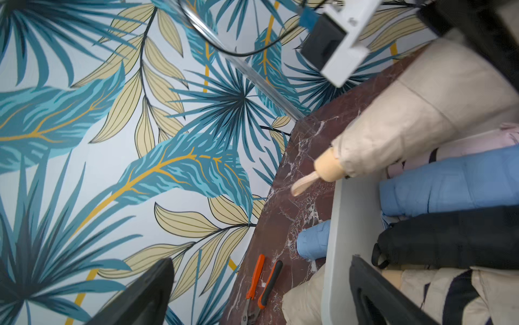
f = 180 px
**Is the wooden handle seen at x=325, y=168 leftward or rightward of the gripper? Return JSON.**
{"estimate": "right"}

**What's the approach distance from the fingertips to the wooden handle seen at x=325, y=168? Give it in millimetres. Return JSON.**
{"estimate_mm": 95}

